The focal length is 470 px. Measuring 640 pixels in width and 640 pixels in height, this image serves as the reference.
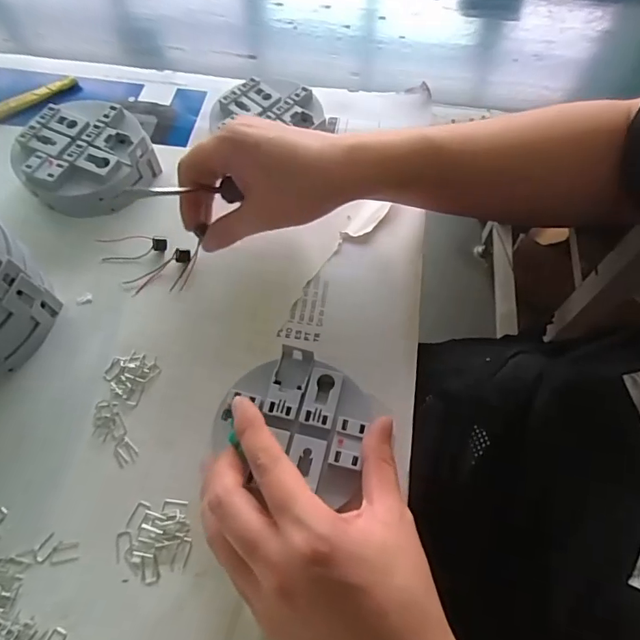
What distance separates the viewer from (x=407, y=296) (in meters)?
0.35

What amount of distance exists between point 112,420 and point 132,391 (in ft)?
0.07

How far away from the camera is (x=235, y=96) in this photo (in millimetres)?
436

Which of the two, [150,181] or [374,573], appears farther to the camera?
[150,181]

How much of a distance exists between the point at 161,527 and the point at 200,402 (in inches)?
3.15

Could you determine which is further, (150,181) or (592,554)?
(150,181)

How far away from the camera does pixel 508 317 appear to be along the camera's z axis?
1051 mm

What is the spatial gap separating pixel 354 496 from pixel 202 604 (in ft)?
0.34

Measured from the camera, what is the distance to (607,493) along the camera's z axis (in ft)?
1.10

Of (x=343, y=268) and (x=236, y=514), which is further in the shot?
(x=343, y=268)

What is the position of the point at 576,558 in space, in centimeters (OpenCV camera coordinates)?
(17.3, 16.1, 32.0)

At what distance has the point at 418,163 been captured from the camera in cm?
31.7

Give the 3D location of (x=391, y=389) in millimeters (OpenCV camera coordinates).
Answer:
(50, 49, 330)

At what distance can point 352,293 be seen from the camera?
367mm

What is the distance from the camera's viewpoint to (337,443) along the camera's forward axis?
29.5 cm

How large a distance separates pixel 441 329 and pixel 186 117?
1.11m

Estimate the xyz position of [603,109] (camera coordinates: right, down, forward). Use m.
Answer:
(0.207, -0.153, 0.342)

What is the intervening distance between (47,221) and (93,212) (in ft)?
0.14

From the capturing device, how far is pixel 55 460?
1.014 feet

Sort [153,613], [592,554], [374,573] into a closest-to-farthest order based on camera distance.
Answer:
[374,573] → [153,613] → [592,554]

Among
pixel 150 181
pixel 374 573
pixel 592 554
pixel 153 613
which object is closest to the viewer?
pixel 374 573

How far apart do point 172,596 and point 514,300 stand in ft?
3.08

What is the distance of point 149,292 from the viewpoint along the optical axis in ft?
1.20
